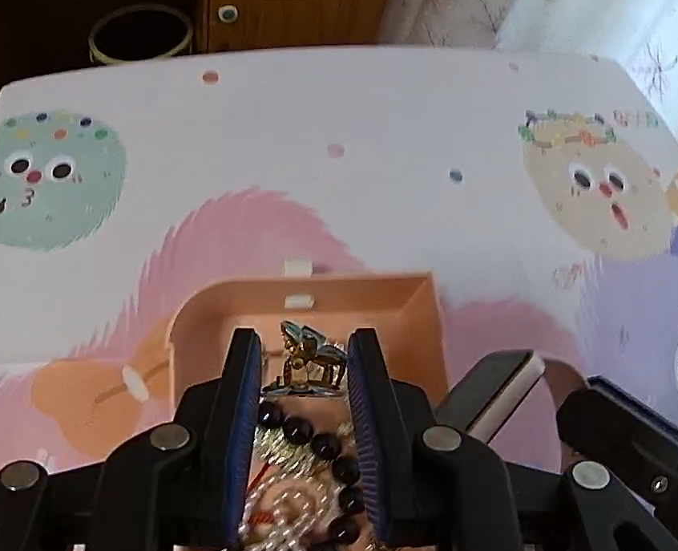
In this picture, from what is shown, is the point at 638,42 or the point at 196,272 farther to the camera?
the point at 638,42

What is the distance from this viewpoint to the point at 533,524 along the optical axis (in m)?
0.070

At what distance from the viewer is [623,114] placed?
0.453 metres

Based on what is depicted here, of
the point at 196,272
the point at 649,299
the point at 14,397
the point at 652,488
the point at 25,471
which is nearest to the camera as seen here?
the point at 25,471

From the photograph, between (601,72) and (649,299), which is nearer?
(649,299)

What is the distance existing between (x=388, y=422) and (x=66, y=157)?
0.298m

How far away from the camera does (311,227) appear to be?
1.007ft

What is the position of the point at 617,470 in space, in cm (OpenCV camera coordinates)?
(7.9, 5.6, 11.5)

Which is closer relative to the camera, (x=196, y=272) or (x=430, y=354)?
(x=430, y=354)

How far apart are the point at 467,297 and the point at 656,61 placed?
1.371 ft

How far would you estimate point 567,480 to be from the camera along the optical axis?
0.234 feet

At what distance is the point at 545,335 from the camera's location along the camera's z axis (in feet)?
1.010

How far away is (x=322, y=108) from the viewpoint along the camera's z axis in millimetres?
356

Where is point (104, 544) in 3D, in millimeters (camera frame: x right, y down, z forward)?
(-31, 39, 56)

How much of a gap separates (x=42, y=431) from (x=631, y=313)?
0.399 metres

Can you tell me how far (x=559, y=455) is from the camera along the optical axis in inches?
10.74

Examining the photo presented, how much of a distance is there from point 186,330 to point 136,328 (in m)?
0.050

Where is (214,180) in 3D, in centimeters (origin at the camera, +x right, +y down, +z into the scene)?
(-8.0, -6.1, 30.7)

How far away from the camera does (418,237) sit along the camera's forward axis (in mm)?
321

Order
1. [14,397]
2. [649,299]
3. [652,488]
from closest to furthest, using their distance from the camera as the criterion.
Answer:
[652,488], [14,397], [649,299]

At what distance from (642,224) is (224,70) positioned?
382 mm

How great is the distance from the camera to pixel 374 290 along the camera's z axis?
10.14 inches
